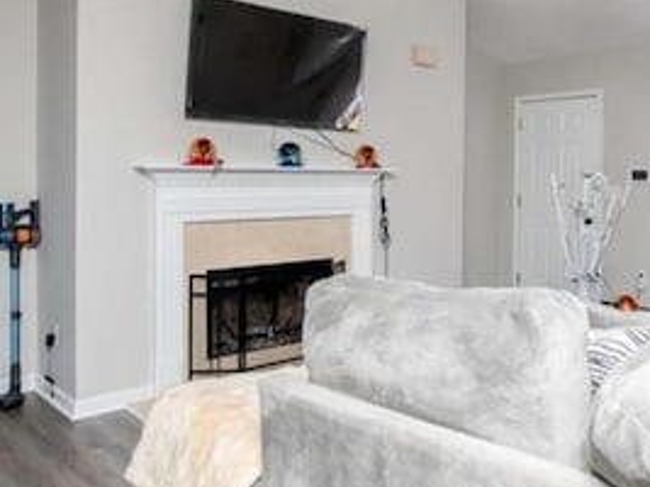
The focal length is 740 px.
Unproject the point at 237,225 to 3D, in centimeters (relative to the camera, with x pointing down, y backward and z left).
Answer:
(-12, -447, 47)

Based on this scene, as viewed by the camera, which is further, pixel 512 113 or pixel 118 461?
pixel 512 113

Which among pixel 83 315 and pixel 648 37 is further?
pixel 648 37

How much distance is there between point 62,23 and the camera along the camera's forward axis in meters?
4.14

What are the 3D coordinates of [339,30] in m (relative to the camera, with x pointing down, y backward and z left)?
(-1.36, -4.69, -0.11)

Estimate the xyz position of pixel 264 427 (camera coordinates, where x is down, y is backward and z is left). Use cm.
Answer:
(44, -190, 13)

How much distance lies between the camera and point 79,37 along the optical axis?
155 inches

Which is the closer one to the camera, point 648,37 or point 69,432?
point 69,432

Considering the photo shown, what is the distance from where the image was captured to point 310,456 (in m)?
1.75

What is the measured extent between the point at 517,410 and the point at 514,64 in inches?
243

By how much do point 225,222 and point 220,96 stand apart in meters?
0.72

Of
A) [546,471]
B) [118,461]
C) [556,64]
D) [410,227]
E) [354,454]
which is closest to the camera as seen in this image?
[546,471]

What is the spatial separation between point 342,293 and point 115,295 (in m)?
2.55

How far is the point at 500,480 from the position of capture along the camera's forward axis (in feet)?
4.30

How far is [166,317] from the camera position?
4261mm

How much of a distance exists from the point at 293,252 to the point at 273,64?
1.14m

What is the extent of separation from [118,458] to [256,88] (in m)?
2.11

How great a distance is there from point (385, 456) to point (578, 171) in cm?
550

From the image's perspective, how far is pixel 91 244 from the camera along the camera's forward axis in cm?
403

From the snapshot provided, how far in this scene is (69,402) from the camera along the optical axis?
13.4 ft

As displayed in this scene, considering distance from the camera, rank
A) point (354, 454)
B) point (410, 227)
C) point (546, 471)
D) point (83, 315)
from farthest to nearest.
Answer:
point (410, 227), point (83, 315), point (354, 454), point (546, 471)

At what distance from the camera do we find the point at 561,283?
6.52m

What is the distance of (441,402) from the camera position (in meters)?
1.48
